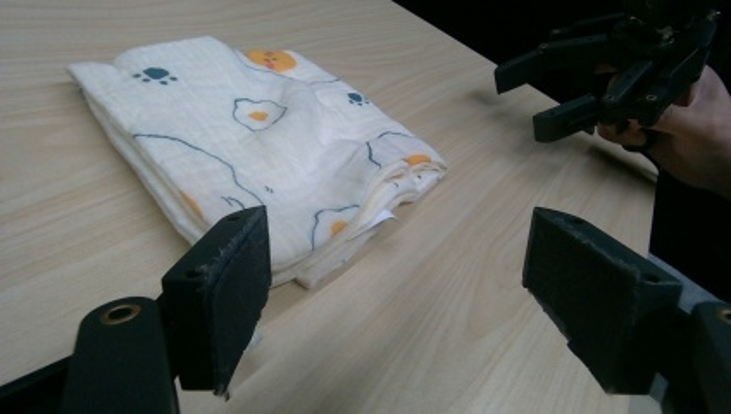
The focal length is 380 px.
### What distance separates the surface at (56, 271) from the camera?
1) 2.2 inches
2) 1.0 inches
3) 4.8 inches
3) 4.8 inches

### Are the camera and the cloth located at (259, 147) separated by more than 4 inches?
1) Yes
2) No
1) Yes

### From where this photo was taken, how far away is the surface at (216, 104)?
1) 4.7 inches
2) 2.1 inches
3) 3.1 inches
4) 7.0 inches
4) 7.0 inches

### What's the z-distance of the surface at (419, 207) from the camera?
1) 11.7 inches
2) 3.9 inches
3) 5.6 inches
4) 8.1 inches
4) 8.1 inches

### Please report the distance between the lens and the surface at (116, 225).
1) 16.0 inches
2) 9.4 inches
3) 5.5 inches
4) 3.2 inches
3) 5.5 inches

